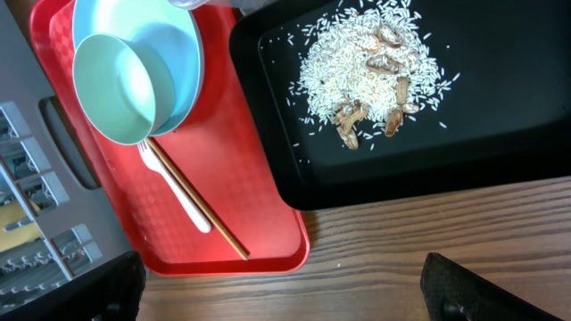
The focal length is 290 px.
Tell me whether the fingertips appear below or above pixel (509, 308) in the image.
The fingertips appear above pixel (509, 308) in the image.
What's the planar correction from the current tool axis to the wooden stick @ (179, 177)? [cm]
The gripper should go 13.7 centimetres left and 10.7 centimetres down.
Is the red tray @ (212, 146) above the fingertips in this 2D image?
Yes.
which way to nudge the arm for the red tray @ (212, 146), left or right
Confirmed: left.
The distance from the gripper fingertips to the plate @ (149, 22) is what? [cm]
Distance is 32.7 centimetres.
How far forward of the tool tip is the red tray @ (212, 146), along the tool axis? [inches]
Looks like 9.9 inches.
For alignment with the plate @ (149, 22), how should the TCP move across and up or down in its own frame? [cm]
To line the gripper up with the plate @ (149, 22) in its own frame, it should move 15.0 centimetres left and 7.7 centimetres up.
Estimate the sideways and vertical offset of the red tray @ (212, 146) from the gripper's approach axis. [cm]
The in-plane displacement from the gripper axis to the red tray @ (212, 146) amounts to 8.6 centimetres left and 5.9 centimetres down.
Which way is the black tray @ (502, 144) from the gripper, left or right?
Right, as far as I can tell.
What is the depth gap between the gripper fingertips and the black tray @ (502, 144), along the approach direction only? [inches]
That'd be 6.0 inches.
